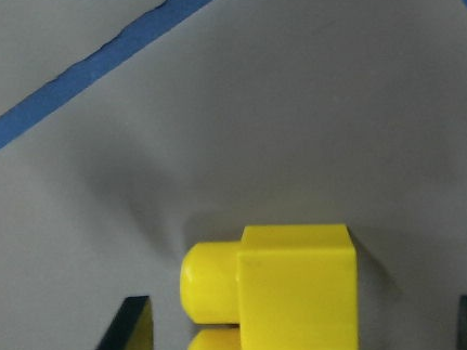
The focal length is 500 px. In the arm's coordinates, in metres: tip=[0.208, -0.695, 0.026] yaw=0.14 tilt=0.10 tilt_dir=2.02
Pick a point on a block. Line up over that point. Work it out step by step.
Block: at (283, 297)
Going straight down, the gripper lands at: (308, 304)
Error right in the image ≈ -0.008 m
Error up in the image ≈ 0.004 m
Image right, in the arm's axes = (cos(yaw), sin(yaw)) = (cos(0.14), sin(0.14)) = (0.990, 0.140)
Image up, in the arm's axes = (-sin(yaw), cos(yaw)) = (-0.140, 0.990)
Move = error right × image right + error up × image up = -0.008 × (0.990, 0.140) + 0.004 × (-0.140, 0.990) = (-0.008, 0.003) m
Target = tip + move = (0.208, -0.695) + (-0.008, 0.003) = (0.200, -0.692) m
Length of the move = √((-0.008)² + 0.003²) = 0.009 m
Lined up before moving (within 0.02 m)? 0.009 < 0.02, so yes
